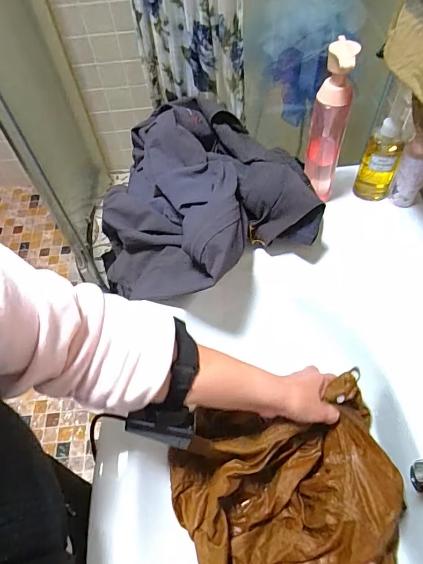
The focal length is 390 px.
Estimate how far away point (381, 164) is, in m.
0.595
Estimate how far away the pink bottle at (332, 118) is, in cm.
56.7
